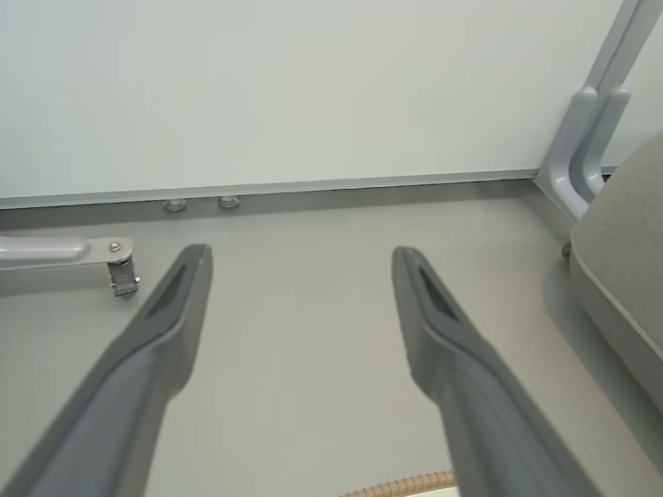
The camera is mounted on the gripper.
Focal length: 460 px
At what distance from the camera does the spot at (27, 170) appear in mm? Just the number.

609

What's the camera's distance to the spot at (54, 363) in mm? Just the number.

549

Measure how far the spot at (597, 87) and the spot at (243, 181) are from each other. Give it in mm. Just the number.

603

